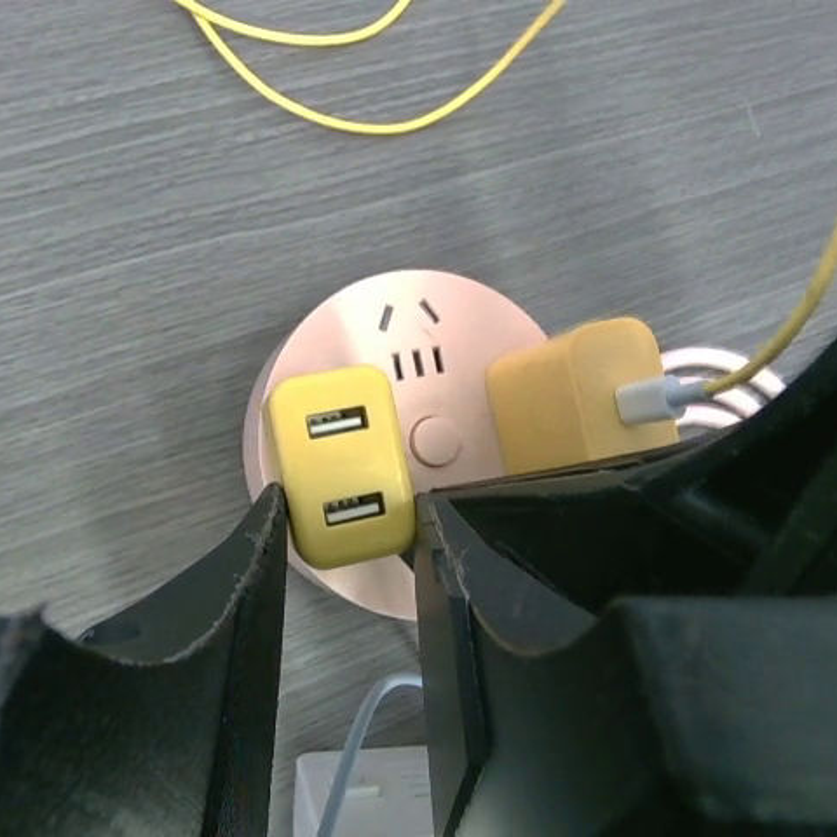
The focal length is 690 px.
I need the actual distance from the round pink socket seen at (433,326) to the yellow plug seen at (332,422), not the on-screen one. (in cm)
approx 6.8 centimeters
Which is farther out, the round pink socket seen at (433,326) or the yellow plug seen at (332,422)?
That would be the round pink socket.
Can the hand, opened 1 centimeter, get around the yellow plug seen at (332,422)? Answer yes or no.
no
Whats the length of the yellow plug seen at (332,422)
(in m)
I'd say 0.038 meters.
